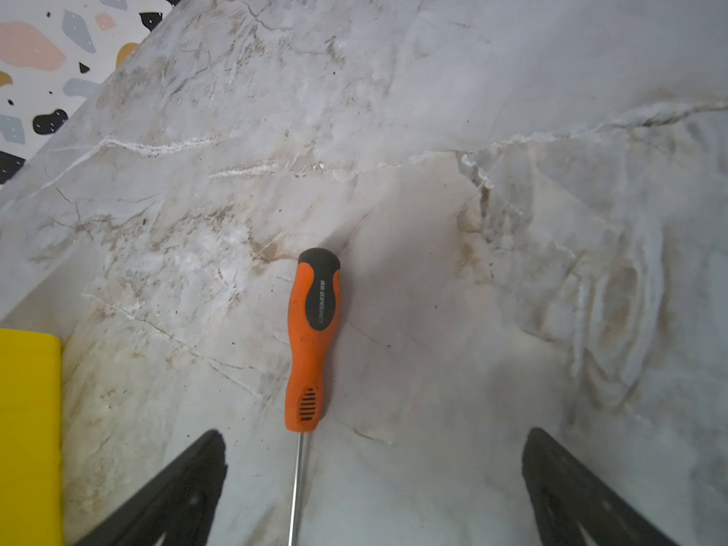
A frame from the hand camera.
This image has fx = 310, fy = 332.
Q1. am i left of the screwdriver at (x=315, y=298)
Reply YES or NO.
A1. NO

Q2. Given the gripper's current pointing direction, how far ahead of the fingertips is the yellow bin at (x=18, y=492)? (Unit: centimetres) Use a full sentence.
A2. Looking down the gripper's axis, the fingertips are behind the yellow bin at (x=18, y=492) by 5.5cm.

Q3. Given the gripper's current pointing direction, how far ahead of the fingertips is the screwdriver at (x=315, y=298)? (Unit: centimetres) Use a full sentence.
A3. The approach-axis offset between the TCP and the screwdriver at (x=315, y=298) is 6.8cm.

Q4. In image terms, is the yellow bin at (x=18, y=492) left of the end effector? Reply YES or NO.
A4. YES

